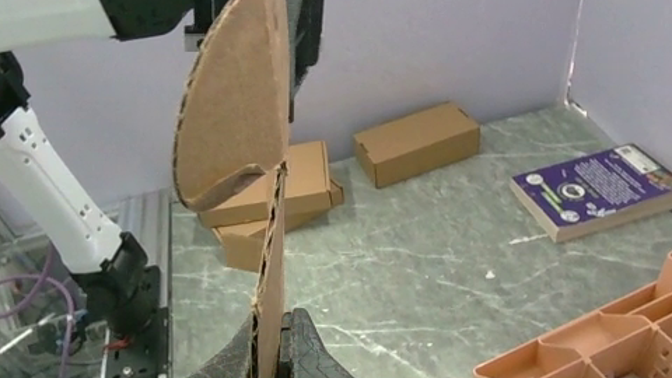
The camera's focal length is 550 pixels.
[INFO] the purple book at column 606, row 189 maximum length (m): 0.204
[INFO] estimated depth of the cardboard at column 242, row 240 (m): 0.820
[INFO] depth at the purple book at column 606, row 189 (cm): 76.5
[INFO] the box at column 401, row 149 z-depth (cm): 86.3
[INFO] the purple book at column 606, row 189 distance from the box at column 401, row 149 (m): 0.298
